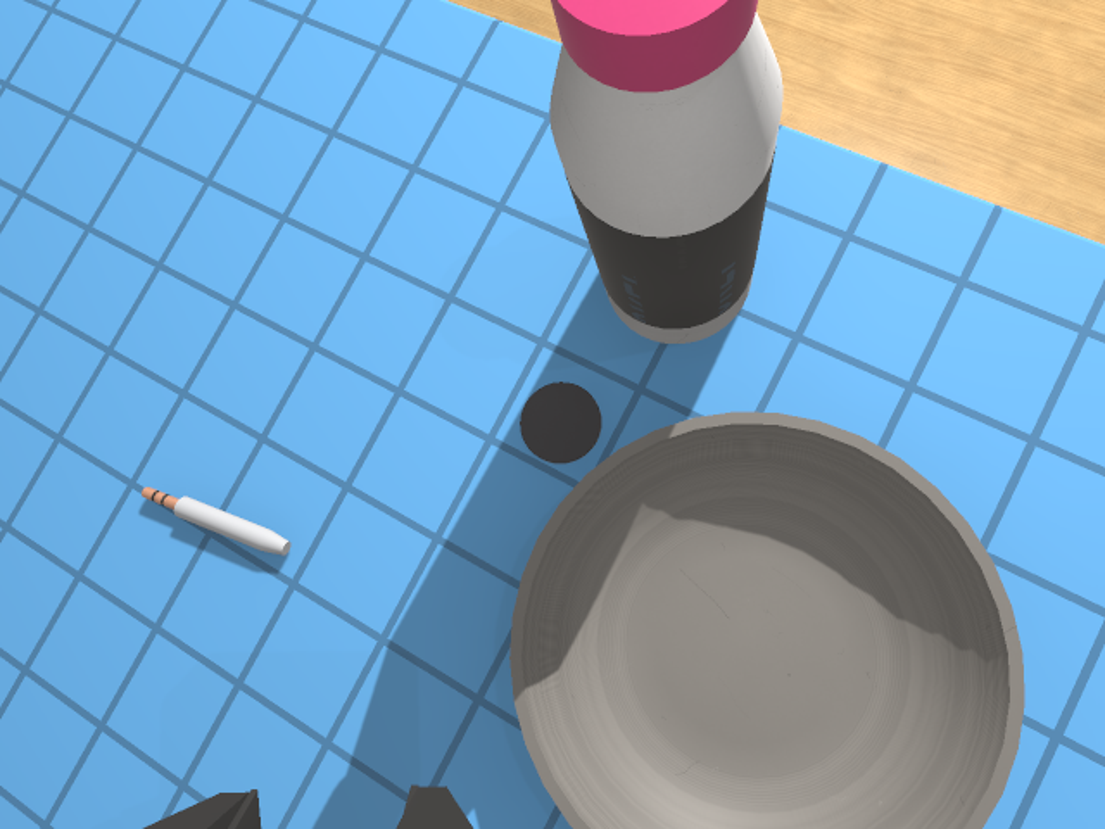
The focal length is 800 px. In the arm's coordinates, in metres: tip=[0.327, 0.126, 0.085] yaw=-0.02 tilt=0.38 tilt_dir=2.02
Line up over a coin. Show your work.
Coin: pixel (560, 422)
Spot straight below the gripper: (520, 685)
Offset right in the picture ≈ 0.008 m
Offset up in the picture ≈ 0.068 m
Picture right, in the arm's axes = (cos(yaw), sin(yaw)) = (cos(-0.02), sin(-0.02)) = (1.000, -0.020)
Picture up, in the arm's axes = (-sin(yaw), cos(yaw)) = (0.020, 1.000)
Move = offset right · picture right + offset up · picture up = 0.008 · (1.000, -0.020) + 0.068 · (0.020, 1.000) = (0.009, 0.068) m
Goal = tip + move = (0.327, 0.126) + (0.009, 0.068) = (0.336, 0.194) m
Distance to move = √(0.009² + 0.068²) = 0.069 m
Lined up to begin with (within 0.02 m)? 0.069 ≥ 0.02, so no
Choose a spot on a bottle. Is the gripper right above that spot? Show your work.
Bottle: pixel (669, 152)
Spot straight below the gripper: (520, 685)
Offset right in the picture ≈ 0.044 m
Offset up in the picture ≈ 0.093 m
Picture right, in the arm's axes = (cos(yaw), sin(yaw)) = (cos(-0.02), sin(-0.02)) = (1.000, -0.020)
Picture up, in the arm's axes = (-sin(yaw), cos(yaw)) = (0.020, 1.000)
Move = offset right · picture right + offset up · picture up = 0.044 · (1.000, -0.020) + 0.093 · (0.020, 1.000) = (0.046, 0.092) m
Goal = tip + move = (0.327, 0.126) + (0.046, 0.092) = (0.373, 0.218) m
Distance to move = √(0.046² + 0.092²) = 0.103 m
Lined up (within 0.02 m)? 0.103 ≥ 0.02, so no
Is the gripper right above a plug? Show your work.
Plug: pixel (221, 522)
Spot straight below the gripper: (520, 685)
Offset right in the picture ≈ -0.094 m
Offset up in the picture ≈ 0.043 m
Picture right, in the arm's axes = (cos(yaw), sin(yaw)) = (cos(-0.02), sin(-0.02)) = (1.000, -0.020)
Picture up, in the arm's axes = (-sin(yaw), cos(yaw)) = (0.020, 1.000)
Move = offset right · picture right + offset up · picture up = -0.094 · (1.000, -0.020) + 0.043 · (0.020, 1.000) = (-0.093, 0.045) m
Goal = tip + move = (0.327, 0.126) + (-0.093, 0.045) = (0.234, 0.171) m
Distance to move = √((-0.093)² + 0.045²) = 0.103 m
Lined up (within 0.02 m)? 0.103 ≥ 0.02, so no
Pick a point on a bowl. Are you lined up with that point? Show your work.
Bowl: pixel (765, 639)
Spot straight below the gripper: (520, 685)
Offset right in the picture ≈ 0.060 m
Offset up in the picture ≈ 0.008 m
Picture right, in the arm's axes = (cos(yaw), sin(yaw)) = (cos(-0.02), sin(-0.02)) = (1.000, -0.020)
Picture up, in the arm's axes = (-sin(yaw), cos(yaw)) = (0.020, 1.000)
Move = offset right · picture right + offset up · picture up = 0.060 · (1.000, -0.020) + 0.008 · (0.020, 1.000) = (0.060, 0.007) m
Goal = tip + move = (0.327, 0.126) + (0.060, 0.007) = (0.387, 0.133) m
Distance to move = √(0.060² + 0.007²) = 0.060 m
Lined up (within 0.02 m)? 0.060 ≥ 0.02, so no
